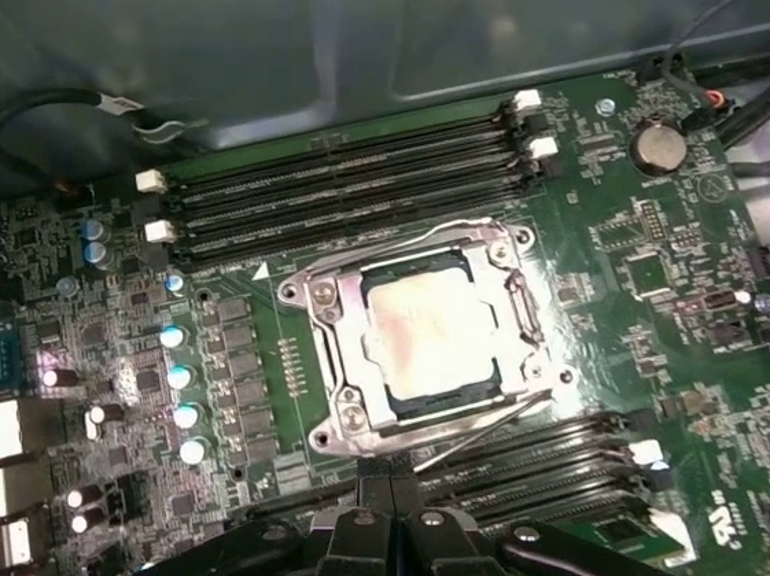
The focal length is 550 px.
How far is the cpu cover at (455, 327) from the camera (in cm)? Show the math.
Actual span: about 8.5 cm
Opposite edges: (320, 366), (537, 305)
Span in pixels = sqrt((537 - 320)^2 + (366 - 305)^2) = 225 px
Distance from the camera = focal length * actual span / span in pixels = 550 * 8.5 / 225 = 20.8 cm
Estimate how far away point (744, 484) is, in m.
0.200
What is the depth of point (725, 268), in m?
0.215
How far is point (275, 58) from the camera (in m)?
0.176
